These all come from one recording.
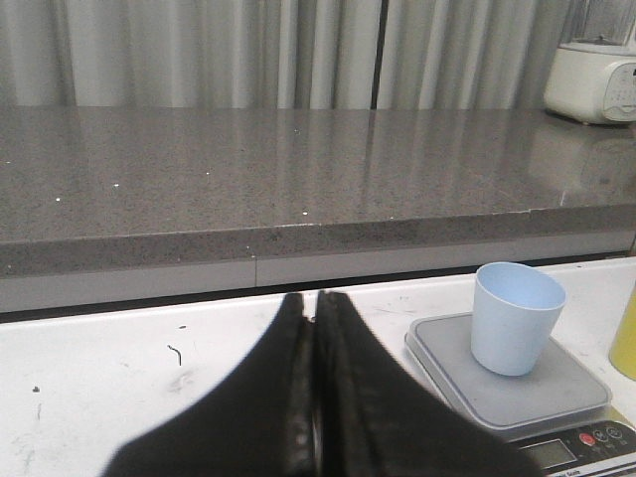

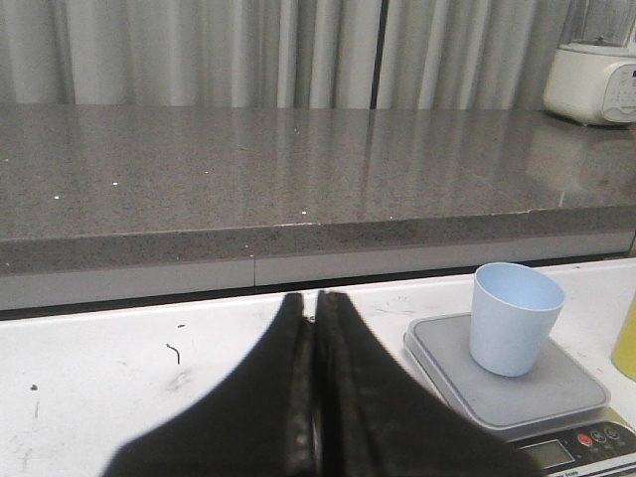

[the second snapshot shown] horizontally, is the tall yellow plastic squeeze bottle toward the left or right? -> right
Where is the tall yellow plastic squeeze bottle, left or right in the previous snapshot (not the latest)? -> right
